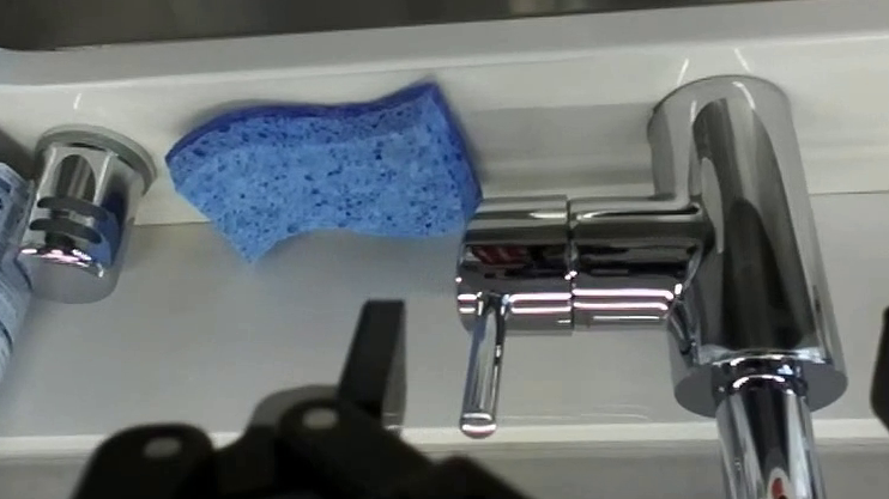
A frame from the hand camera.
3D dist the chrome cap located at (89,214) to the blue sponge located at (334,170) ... 9 centimeters
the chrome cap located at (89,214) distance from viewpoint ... 33 centimeters
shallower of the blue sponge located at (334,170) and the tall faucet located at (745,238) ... the tall faucet
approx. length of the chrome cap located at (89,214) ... 7 centimeters
